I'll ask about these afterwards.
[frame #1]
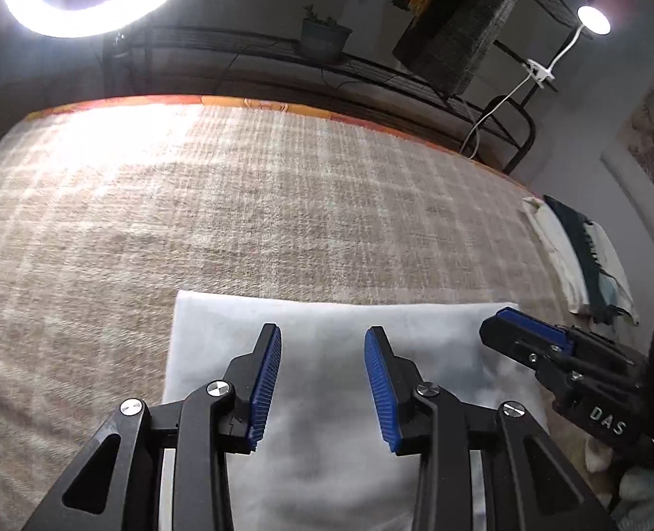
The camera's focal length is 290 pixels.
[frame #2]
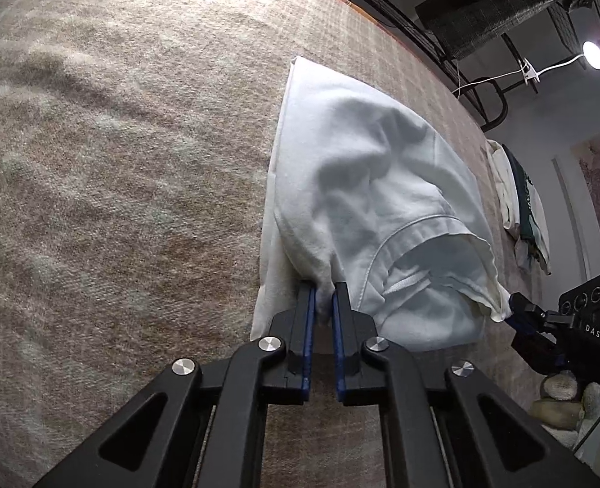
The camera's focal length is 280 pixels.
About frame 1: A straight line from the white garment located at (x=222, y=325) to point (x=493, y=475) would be 5.6 inches long.
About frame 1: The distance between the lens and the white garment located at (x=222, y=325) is 5.9 inches.
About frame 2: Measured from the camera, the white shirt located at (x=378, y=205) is 6.3 inches away.
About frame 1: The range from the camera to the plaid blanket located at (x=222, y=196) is 8.1 inches.
